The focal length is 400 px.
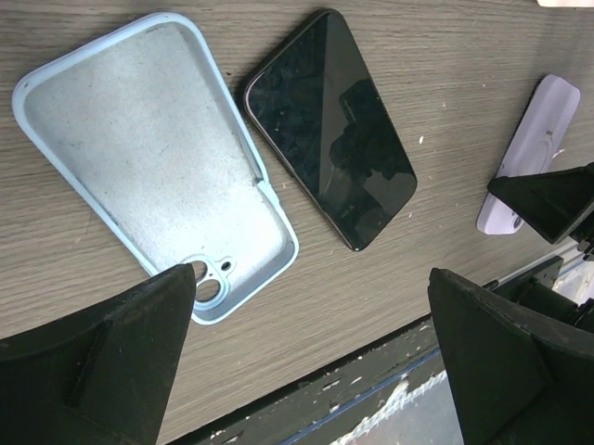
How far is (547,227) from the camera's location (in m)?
0.318

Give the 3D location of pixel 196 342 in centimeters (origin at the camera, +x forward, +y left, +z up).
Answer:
(24.9, 6.1, -7.4)

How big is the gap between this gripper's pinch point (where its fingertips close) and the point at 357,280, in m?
0.172

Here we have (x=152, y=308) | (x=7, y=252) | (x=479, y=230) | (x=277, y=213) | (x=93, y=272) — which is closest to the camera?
(x=152, y=308)

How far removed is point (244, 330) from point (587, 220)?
27.7cm

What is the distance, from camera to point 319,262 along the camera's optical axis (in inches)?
10.99

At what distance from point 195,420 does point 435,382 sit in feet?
1.064

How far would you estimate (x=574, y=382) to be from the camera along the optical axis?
0.208 feet

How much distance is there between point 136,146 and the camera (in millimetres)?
176

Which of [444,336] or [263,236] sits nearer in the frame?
[444,336]

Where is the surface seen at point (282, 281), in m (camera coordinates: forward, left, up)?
(0.267, 0.009, -0.039)

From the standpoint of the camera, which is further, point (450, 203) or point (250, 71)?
point (450, 203)

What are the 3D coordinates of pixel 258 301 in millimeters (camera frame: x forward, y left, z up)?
(263, 25, -52)

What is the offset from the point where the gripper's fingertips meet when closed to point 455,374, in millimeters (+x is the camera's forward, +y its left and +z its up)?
(-30, -44, -27)

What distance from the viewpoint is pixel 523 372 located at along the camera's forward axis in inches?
3.11

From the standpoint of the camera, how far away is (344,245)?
0.942 ft

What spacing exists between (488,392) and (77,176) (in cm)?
16.7

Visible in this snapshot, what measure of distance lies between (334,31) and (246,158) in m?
0.078

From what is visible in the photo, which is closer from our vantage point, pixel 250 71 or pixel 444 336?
pixel 444 336

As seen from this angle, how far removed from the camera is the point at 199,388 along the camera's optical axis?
26.8cm

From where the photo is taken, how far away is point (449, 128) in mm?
295

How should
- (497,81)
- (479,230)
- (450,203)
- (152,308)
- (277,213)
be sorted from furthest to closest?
1. (479,230)
2. (450,203)
3. (497,81)
4. (277,213)
5. (152,308)

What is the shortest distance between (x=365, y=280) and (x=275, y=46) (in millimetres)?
192

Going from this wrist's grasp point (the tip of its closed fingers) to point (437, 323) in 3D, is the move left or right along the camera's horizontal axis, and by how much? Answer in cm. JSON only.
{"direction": "right", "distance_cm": 4.5}

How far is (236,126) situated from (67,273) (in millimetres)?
103

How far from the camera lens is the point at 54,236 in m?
0.177

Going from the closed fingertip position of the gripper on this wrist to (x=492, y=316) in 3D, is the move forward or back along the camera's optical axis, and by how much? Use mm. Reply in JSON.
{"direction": "back", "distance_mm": 56}
